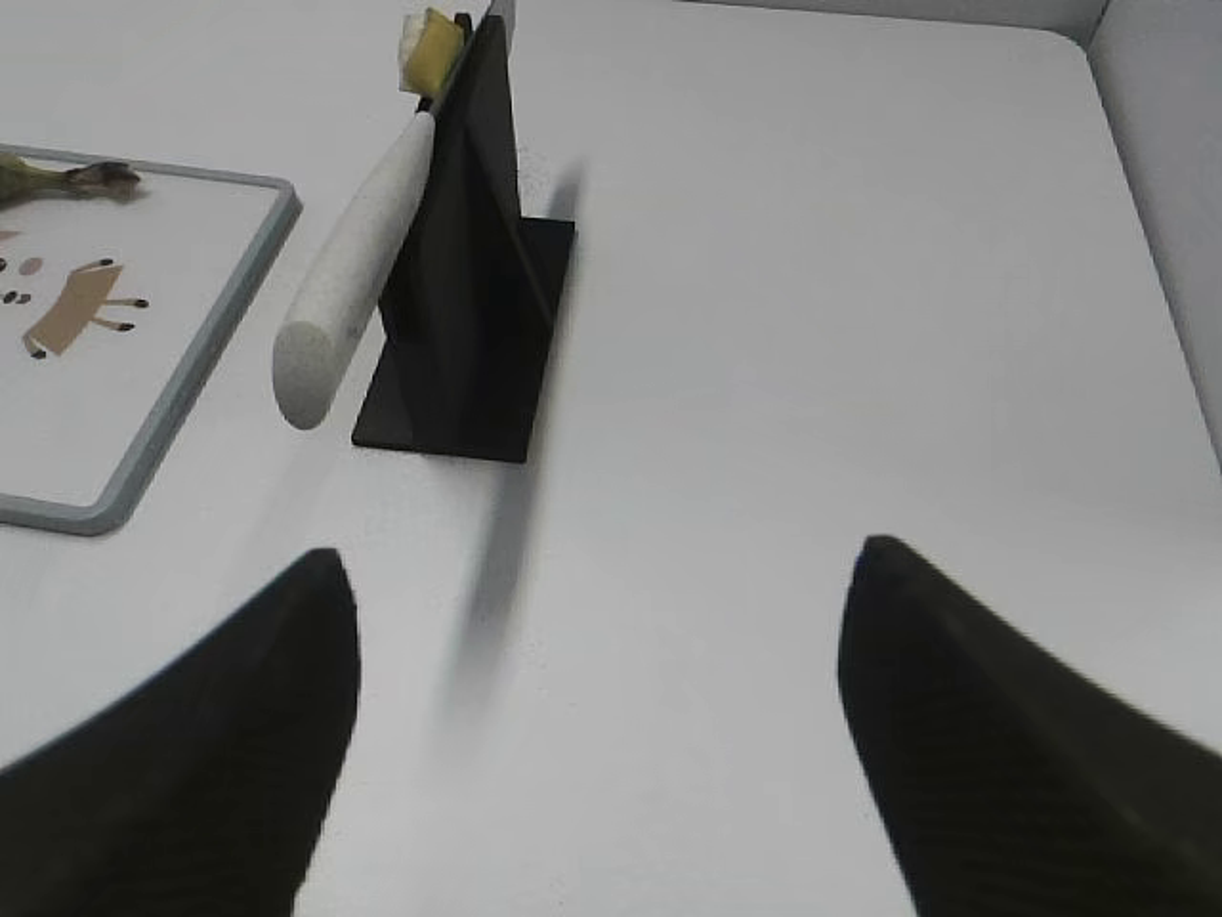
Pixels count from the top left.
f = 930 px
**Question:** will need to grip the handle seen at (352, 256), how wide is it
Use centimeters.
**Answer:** approximately 2.1 centimeters

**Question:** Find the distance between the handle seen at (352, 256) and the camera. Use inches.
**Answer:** approximately 11.5 inches

